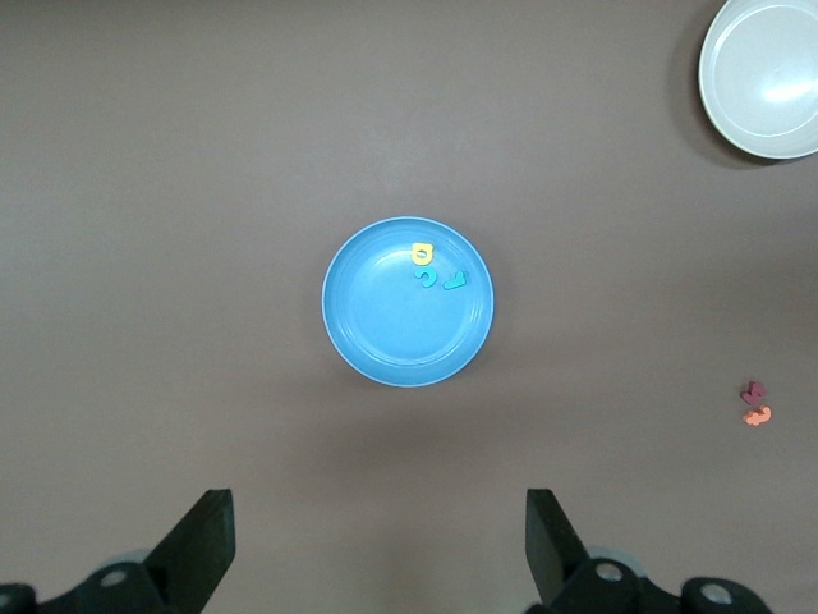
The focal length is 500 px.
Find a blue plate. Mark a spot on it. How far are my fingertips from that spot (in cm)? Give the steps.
Where the fingertips would meet: pixel (381, 500), depth ≈ 16.4 cm
Blue plate: pixel (407, 306), depth ≈ 59.0 cm
Ahead = object depth − fingertip depth = 59.0 − 16.4 = 42.6 cm
Right of the fingertips ≈ 0.3 cm
Down from the fingertips ≈ -7.0 cm
Straight-line distance = √(ahead² + right² + down²) = √(42.6² + 0.3² + (-7.0)²) = 43.2 cm
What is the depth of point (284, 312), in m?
0.596
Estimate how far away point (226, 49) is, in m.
0.556
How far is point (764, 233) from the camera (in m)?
0.585
